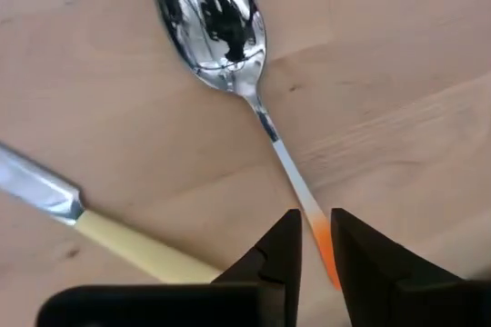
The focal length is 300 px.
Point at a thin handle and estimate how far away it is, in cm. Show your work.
Pixel: (169, 264)
Opposite edges: (138, 267), (152, 238)
Apparent span = √((152 − 138)² + (267 − 238)²) = 32 px
True span ≈ 1.8 cm
Depth = focal length × true span ÷ apparent span = 300 × 1.8 ÷ 32 = 16.9 cm
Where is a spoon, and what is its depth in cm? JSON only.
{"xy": [215, 28], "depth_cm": 12.9}
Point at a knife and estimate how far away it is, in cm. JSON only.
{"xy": [22, 177], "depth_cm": 13.4}
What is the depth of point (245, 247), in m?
0.168
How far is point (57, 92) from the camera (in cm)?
13.0
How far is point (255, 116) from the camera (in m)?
0.153
